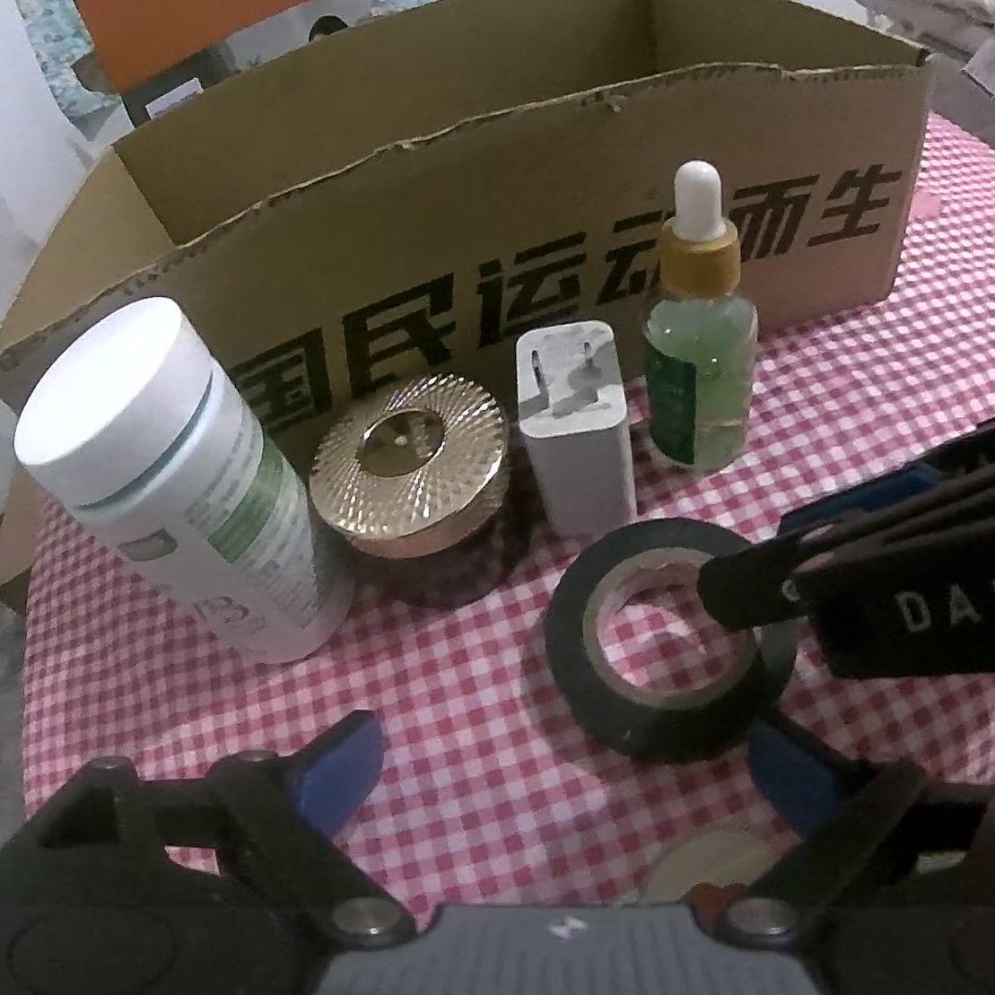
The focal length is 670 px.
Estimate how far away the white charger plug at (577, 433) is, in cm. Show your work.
Actual span: about 2.6 cm
Endpoints: (524, 442), (628, 426)
Span in the image = sqrt((628 - 524)^2 + (442 - 426)^2) = 105 px
Depth = focal length * actual span / span in the image = 670 * 2.6 / 105 = 16.6 cm
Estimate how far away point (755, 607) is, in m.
0.14
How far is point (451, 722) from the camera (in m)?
0.18
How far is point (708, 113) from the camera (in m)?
0.15
